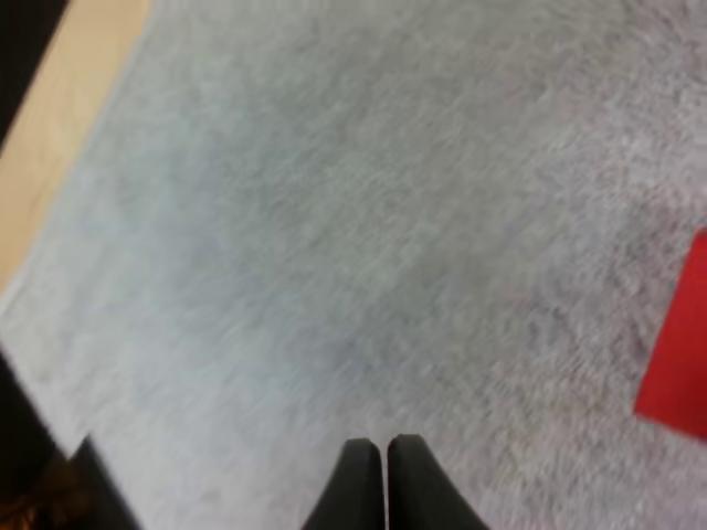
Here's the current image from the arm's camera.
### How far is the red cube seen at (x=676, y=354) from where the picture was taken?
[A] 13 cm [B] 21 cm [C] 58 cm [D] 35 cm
A

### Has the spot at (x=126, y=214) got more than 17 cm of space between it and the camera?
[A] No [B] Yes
B

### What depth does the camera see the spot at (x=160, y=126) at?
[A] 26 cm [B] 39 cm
A

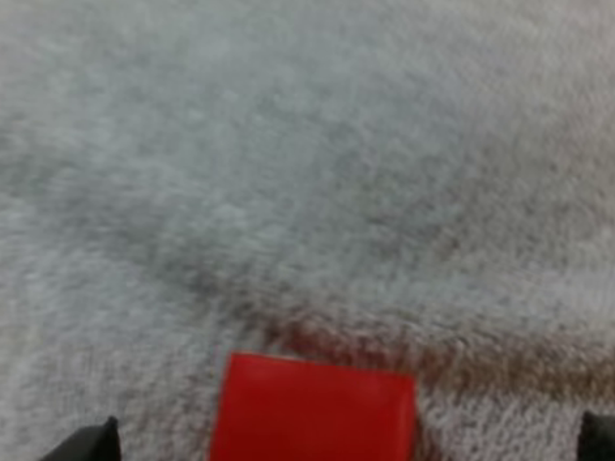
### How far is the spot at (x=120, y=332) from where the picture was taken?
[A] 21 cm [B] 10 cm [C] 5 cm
A

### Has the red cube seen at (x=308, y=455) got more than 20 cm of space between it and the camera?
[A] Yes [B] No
B

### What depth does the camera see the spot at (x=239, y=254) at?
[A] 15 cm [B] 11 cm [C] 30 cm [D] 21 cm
D

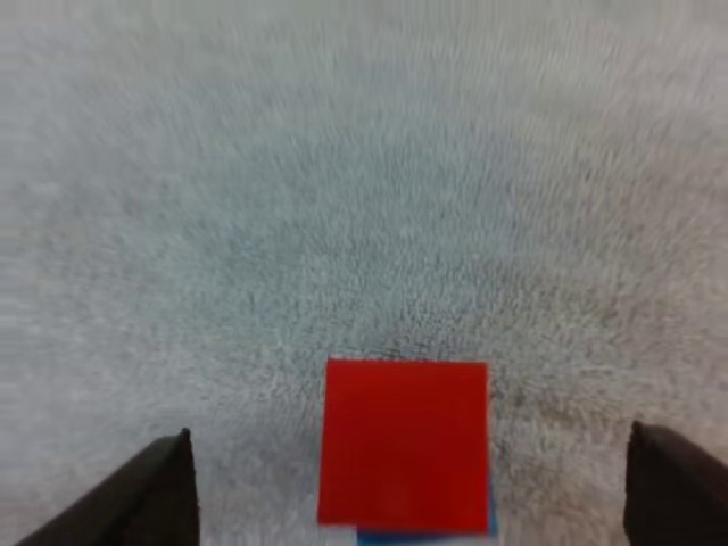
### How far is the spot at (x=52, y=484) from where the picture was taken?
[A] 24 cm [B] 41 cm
A

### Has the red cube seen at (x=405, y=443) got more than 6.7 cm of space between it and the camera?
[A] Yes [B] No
A

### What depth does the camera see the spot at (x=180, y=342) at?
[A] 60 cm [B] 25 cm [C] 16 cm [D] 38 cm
B

